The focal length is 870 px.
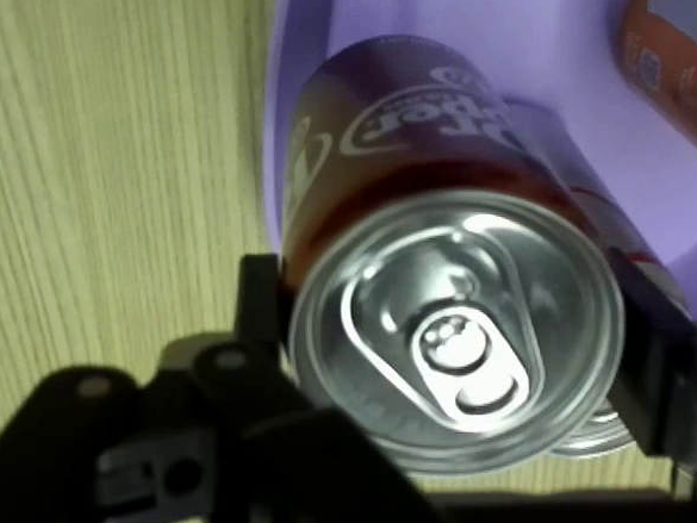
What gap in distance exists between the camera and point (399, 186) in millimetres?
144

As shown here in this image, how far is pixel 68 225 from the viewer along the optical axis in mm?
306

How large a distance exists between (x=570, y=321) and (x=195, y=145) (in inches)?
7.05

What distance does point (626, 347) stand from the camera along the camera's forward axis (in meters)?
0.150

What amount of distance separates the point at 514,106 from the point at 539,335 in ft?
0.520

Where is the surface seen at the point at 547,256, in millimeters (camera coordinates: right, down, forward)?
(32, -1, 143)

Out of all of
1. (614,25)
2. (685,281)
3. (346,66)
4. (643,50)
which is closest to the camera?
(346,66)

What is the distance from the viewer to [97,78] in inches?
10.95

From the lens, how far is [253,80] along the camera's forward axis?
11.16 inches

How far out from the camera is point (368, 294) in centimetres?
14.6

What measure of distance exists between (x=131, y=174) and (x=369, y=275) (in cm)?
17.5

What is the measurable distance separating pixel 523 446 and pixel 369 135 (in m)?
0.062

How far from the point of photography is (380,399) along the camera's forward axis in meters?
0.153

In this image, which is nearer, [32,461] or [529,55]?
[32,461]

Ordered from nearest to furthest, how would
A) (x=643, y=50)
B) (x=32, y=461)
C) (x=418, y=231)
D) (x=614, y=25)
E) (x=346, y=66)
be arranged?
(x=32, y=461) → (x=418, y=231) → (x=346, y=66) → (x=643, y=50) → (x=614, y=25)

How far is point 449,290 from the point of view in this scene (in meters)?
0.145

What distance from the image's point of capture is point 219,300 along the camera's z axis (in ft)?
1.079

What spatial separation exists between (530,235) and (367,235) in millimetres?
26

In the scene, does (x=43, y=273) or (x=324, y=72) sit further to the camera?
(x=43, y=273)

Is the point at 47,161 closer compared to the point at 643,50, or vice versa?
the point at 643,50

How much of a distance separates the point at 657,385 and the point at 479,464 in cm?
3.4

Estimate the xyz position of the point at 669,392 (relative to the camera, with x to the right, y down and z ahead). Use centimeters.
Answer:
(4.7, 1.9, 13.6)

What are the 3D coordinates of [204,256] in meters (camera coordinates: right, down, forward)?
(-0.053, -0.002, 0.318)
